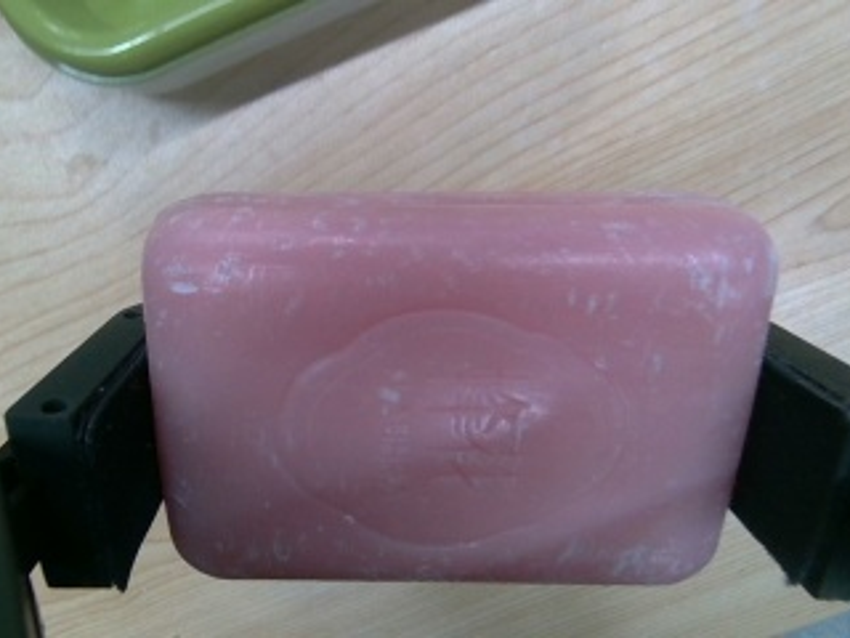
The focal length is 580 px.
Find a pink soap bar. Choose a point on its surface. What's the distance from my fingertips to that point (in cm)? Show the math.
Where the fingertips would meet: at (420, 329), depth ~ 11.2 cm
Pink soap bar: at (458, 365), depth ~ 6.4 cm
Forward = object depth - fingertip depth = 6.4 - 11.2 = -4.8 cm
Right of the fingertips ~ 0.0 cm
Down from the fingertips ~ 0.3 cm
Total distance = sqrt(forward**2 + right**2 + down**2) = sqrt((-4.8)**2 + 0.0**2 + 0.3**2) = 4.8 cm
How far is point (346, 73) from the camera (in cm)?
14.1
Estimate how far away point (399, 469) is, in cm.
6.9
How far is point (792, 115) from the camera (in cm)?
14.4
